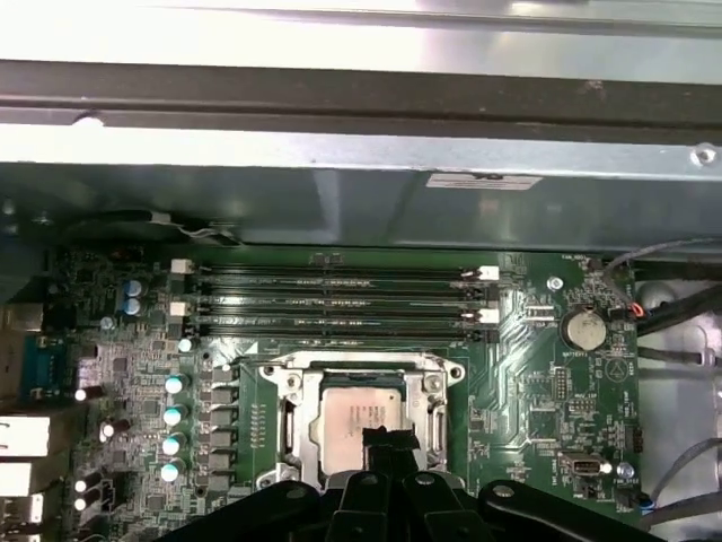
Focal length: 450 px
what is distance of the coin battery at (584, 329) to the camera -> 224 mm
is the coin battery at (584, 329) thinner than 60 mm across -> yes
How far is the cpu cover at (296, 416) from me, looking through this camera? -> 216 mm
